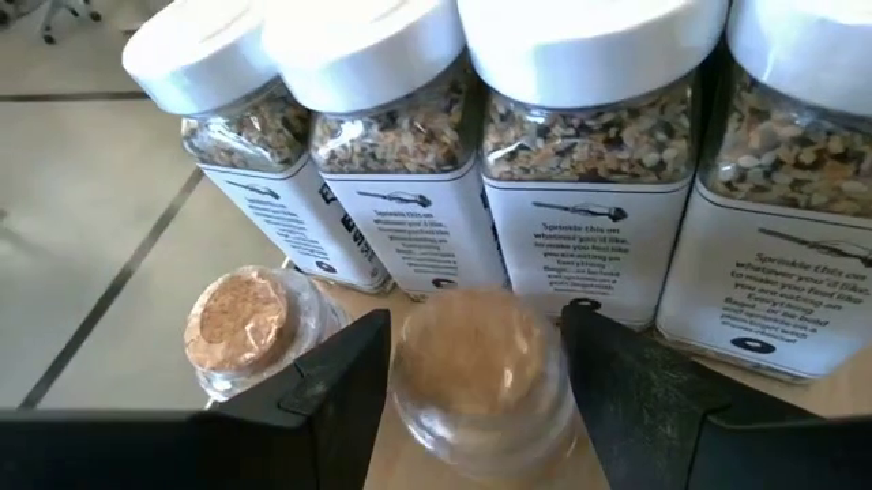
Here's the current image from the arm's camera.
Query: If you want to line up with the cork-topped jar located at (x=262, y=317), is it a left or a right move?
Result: Left.
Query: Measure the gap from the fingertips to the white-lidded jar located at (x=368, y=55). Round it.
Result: 7 cm.
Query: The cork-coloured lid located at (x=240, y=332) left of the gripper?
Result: Yes.
